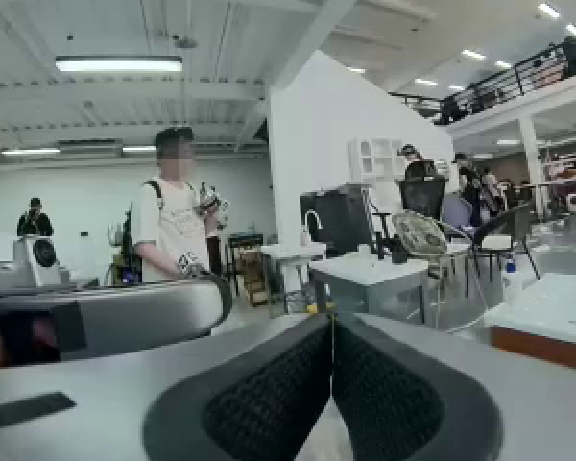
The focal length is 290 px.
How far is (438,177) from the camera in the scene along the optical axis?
2.352 metres

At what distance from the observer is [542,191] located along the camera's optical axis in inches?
181.38

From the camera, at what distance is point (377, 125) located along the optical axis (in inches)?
187.58

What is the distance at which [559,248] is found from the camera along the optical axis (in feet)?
8.121

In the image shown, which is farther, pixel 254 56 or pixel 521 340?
pixel 254 56

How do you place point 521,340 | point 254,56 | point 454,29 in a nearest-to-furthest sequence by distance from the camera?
1. point 521,340
2. point 254,56
3. point 454,29

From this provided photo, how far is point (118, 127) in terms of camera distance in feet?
15.265

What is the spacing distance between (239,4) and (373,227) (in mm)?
2641

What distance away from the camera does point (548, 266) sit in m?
2.120

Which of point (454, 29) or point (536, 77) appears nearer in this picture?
point (536, 77)

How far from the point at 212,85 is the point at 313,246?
250.6 cm

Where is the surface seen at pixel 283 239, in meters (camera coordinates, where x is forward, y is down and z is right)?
(3.487, 0.104, -0.059)

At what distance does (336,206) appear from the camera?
3.217 meters

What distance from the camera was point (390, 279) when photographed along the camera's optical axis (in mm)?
1391

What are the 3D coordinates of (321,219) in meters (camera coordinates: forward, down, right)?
(3.428, -0.120, 0.393)

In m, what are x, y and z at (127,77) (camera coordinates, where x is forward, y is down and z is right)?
(3.160, -1.807, -2.081)

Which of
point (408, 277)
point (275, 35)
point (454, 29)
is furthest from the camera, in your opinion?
point (454, 29)

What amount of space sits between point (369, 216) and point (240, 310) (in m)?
1.944

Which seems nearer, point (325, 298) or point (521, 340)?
point (521, 340)

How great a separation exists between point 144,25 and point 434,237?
2.963 meters

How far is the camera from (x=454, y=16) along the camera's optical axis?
5.566 metres

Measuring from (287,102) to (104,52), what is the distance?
2.176m

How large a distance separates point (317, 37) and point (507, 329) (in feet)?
8.423
